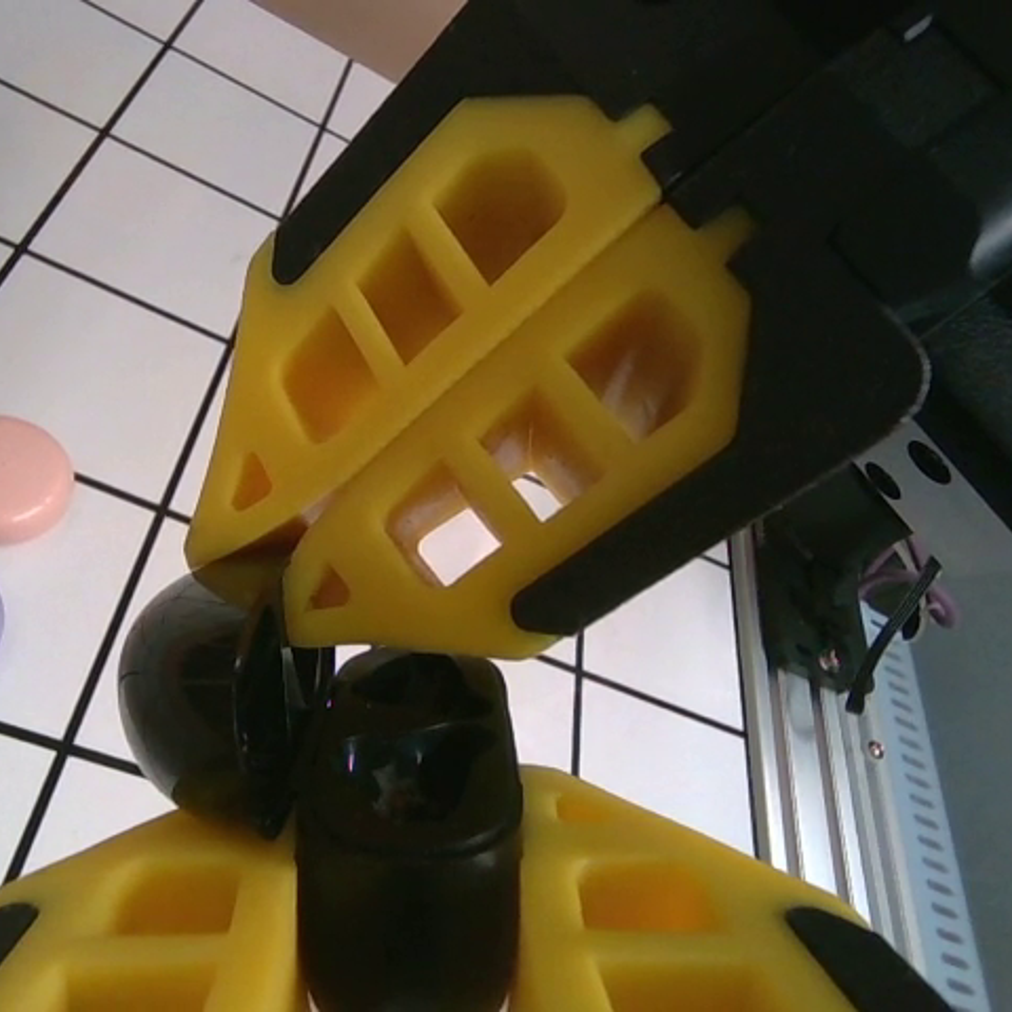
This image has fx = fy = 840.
Suppose a robot must pull the closed pale pink case at 5,477, not push it, so it ends up further off-centre in the image. Which side of the closed pale pink case at 5,477 should the gripper hold, left or right? Left.
For the sentence 'the closed pale pink case at 5,477 is ___ than the hinged lid at 182,707', which word would give a correct statement, bigger or smaller? Bigger.
Which half of the picture would contain the closed pale pink case at 5,477, right or left, after a flip that keeps the left and right edges where they are? Left.
Splitting the image down the middle, would the right piece hold less or more of the hinged lid at 182,707 than the left piece? Less.
